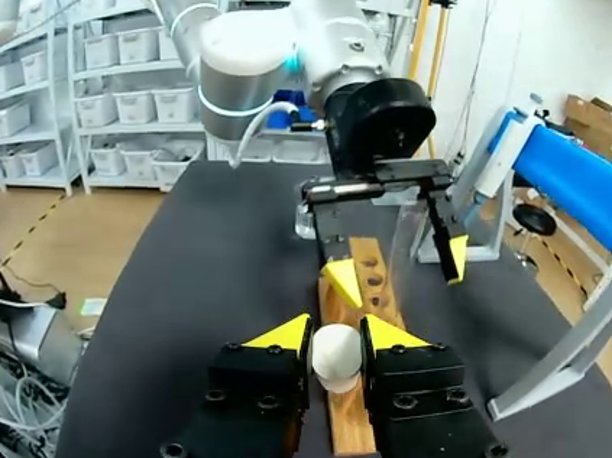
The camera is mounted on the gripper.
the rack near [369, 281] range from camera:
32.5 cm
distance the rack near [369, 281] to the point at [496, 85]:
277.2 cm
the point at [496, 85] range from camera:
212.9 cm
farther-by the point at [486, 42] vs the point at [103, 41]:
48.3 cm
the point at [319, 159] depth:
211.0 cm
